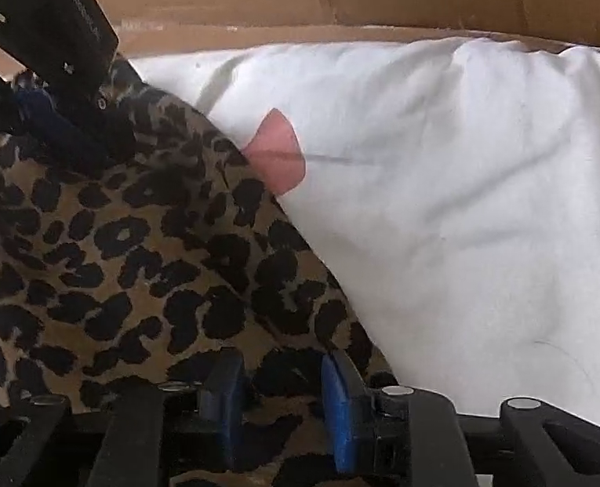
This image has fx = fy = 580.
the leopard-print garment at (106, 271) / the spot at pixel (502, 80) distance (cm)	16.5
the spot at pixel (298, 486) depth (cm)	14.6
true distance the white bedding at (529, 202) to the spot at pixel (434, 354) (cm)	5.9
estimated depth of the spot at pixel (278, 285) (cm)	19.2
the leopard-print garment at (106, 271) depth estimate (cm)	20.0
closer to viewer the spot at pixel (220, 446) vs the spot at pixel (161, 231)	spot at pixel (220, 446)
viewer distance to the white bedding at (529, 202) (cm)	18.2
